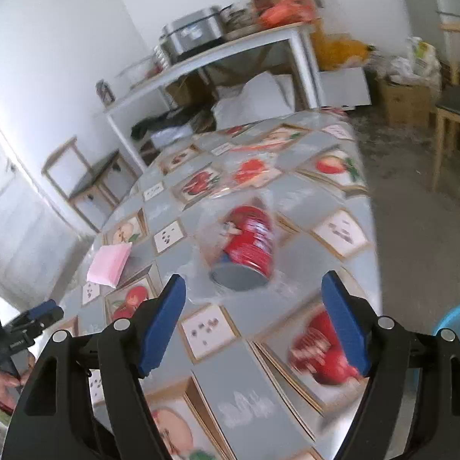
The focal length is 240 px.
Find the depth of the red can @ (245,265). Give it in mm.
approx. 228mm
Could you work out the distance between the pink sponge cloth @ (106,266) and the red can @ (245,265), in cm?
approx. 29.0cm
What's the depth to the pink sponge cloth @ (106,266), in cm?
approx. 36.0cm
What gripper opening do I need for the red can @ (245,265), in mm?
approx. 54mm
